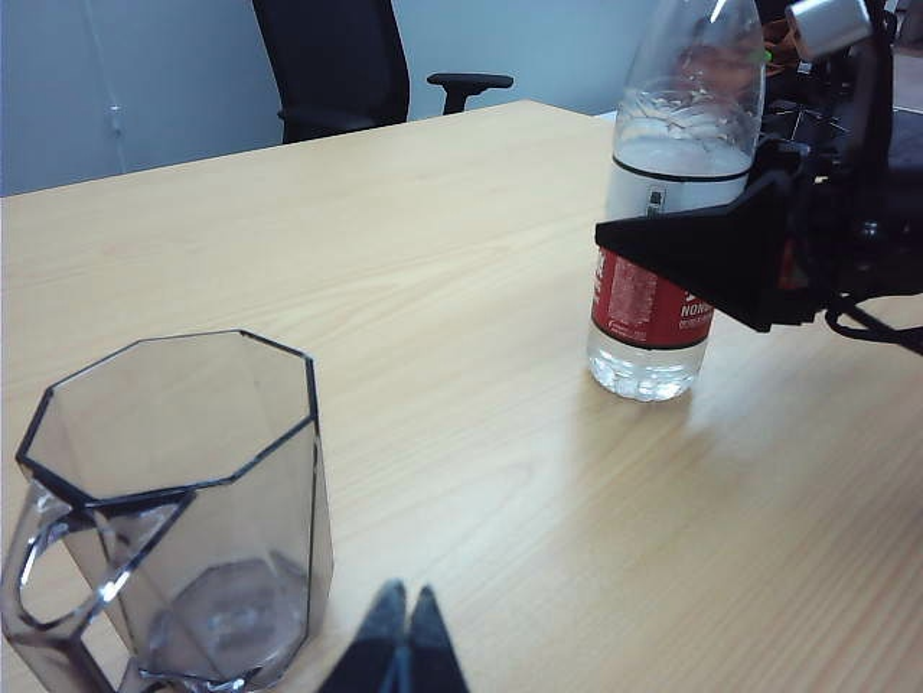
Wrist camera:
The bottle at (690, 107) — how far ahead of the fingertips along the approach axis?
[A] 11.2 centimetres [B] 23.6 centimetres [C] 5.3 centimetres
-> [B] 23.6 centimetres
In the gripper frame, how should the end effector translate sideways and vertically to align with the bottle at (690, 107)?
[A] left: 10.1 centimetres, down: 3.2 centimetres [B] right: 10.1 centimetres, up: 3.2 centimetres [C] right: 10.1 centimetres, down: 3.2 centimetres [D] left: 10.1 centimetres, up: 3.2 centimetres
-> [B] right: 10.1 centimetres, up: 3.2 centimetres
